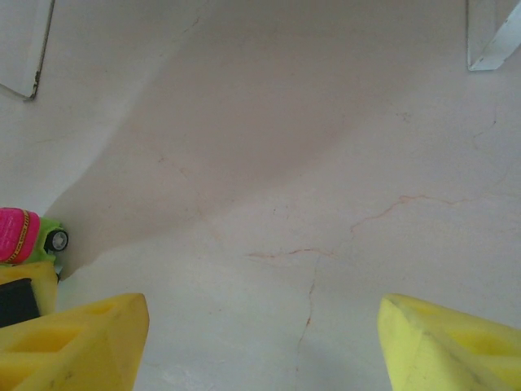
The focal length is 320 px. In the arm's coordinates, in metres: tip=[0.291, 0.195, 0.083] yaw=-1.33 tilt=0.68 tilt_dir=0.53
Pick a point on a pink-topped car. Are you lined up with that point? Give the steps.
Pink-topped car: at (31, 238)
Where the gripper would land, going straight down: (294, 287)
Error right in the image ≈ -0.145 m
Error up in the image ≈ 0.024 m
Image right, in the arm's axes = (cos(yaw), sin(yaw)) = (cos(-1.33), sin(-1.33)) = (0.238, -0.971)
Image up, in the arm's axes = (-sin(yaw), cos(yaw)) = (0.971, 0.238)
Move = error right · image right + error up · image up = -0.145 · (0.238, -0.971) + 0.024 · (0.971, 0.238) = (-0.011, 0.147) m
New position = tip + move = (0.291, 0.195) + (-0.011, 0.147) = (0.280, 0.342) m
Distance to move = √((-0.011)² + 0.147²) = 0.147 m
Lined up (within 0.02 m)? 0.147 ≥ 0.02, so no
